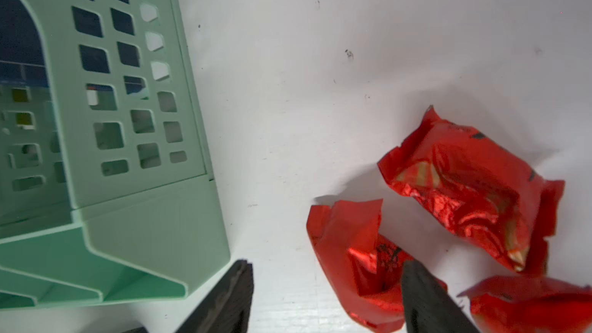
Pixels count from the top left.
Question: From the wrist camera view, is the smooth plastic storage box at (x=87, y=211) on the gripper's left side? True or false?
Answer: true

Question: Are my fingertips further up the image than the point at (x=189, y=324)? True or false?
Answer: true

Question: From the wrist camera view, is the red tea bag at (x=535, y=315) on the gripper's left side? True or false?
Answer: false

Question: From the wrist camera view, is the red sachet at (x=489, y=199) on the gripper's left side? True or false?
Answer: false

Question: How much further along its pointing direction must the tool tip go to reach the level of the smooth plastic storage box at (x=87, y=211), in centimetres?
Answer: 2.9

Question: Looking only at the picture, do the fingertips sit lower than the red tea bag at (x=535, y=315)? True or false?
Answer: false

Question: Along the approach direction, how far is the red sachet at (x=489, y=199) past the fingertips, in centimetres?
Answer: 2.6

